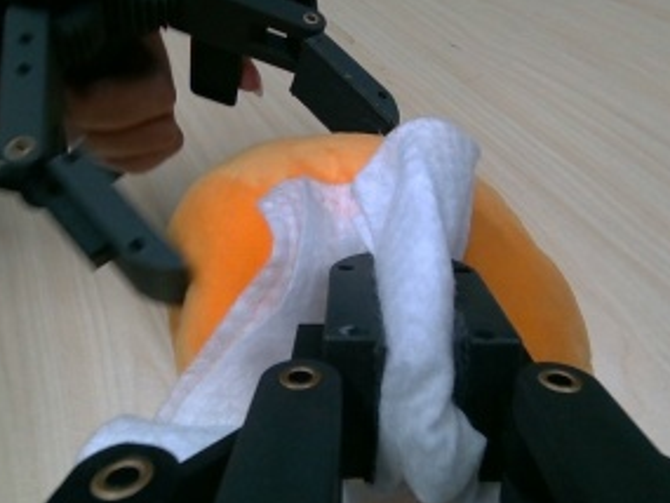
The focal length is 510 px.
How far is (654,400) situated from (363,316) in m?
0.17

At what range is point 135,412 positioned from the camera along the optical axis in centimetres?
21.2

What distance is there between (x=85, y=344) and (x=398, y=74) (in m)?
0.26

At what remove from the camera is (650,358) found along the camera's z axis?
0.20 meters

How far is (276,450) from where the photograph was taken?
0.183ft

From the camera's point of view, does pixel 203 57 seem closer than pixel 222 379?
No

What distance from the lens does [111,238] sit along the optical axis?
121 millimetres

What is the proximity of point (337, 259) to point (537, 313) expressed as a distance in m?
0.05

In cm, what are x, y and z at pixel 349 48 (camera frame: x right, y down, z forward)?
(1.1, -15.5, 39.1)

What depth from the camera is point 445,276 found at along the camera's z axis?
0.09m

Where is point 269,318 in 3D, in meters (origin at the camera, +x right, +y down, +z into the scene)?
(-0.012, 0.013, 0.098)

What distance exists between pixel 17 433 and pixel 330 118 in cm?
18.1

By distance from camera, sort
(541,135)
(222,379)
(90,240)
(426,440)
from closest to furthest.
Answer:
(426,440)
(222,379)
(90,240)
(541,135)

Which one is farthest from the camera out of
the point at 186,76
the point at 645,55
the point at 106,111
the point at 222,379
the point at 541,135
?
the point at 186,76

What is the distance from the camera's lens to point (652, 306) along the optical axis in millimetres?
216

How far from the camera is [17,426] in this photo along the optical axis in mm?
214

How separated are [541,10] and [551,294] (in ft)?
1.17

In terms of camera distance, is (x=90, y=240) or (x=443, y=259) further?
(x=90, y=240)

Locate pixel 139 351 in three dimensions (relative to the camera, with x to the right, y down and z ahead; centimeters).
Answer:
(-8.8, 4.5, 23.2)

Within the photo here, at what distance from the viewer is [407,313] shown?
8.1cm

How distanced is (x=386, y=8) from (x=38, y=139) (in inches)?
14.58

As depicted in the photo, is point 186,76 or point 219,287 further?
point 186,76

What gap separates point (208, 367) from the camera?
9.6 cm
